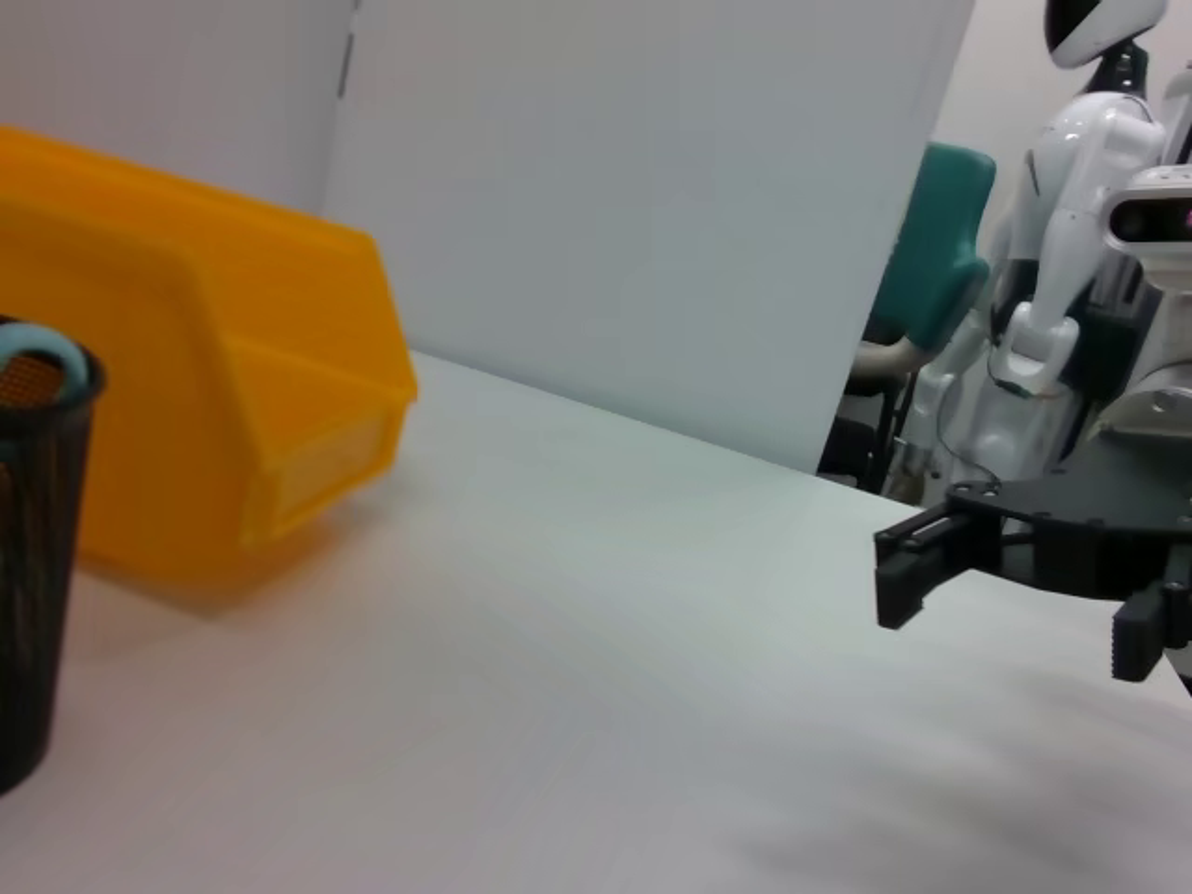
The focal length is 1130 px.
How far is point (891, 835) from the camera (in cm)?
36.9
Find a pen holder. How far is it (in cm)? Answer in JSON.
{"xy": [28, 559], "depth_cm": 26.2}
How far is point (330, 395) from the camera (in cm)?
49.0
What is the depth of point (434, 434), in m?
0.650
